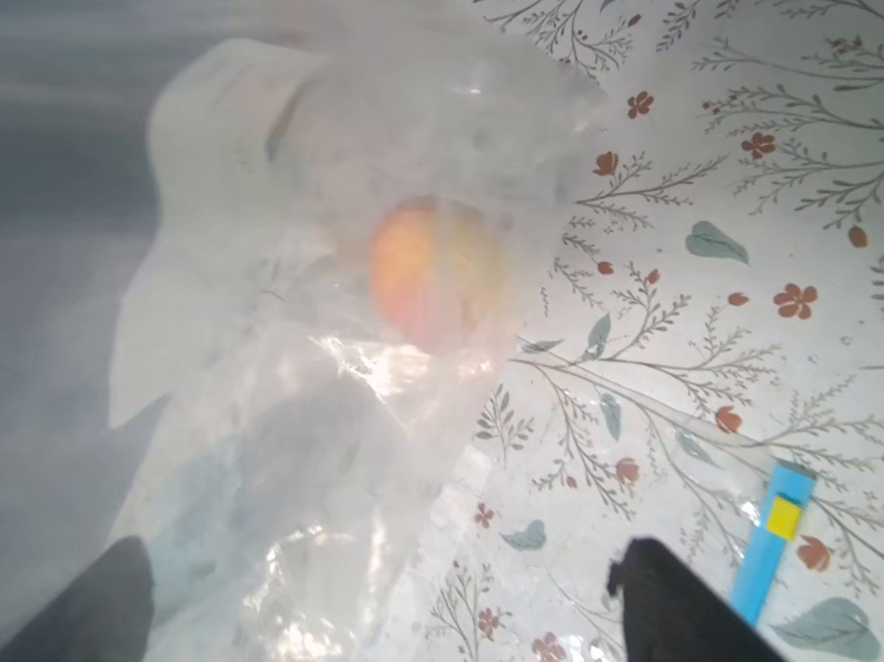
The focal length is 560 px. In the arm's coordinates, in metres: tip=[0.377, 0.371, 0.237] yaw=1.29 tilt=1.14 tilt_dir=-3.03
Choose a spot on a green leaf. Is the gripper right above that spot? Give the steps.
Green leaf: pixel (833, 627)
Going straight down, the gripper lands at: (725, 593)
Offset right in the picture ≈ 0.036 m
Offset up in the picture ≈ -0.010 m
Picture right, in the arm's axes = (cos(yaw), sin(yaw)) = (cos(1.29), sin(1.29)) = (0.277, 0.961)
Picture up, in the arm's axes = (-sin(yaw), cos(yaw)) = (-0.961, 0.277)
Move = offset right * picture right + offset up * picture up = 0.036 * (0.277, 0.961) + (-0.010) * (-0.961, 0.277) = (0.020, 0.032) m
Target = tip + move = (0.377, 0.371) + (0.020, 0.032) = (0.397, 0.403) m
Distance to move = sqrt(0.020^2 + 0.032^2) = 0.038 m
Lined up (within 0.02 m)? 0.038 >= 0.02, so no
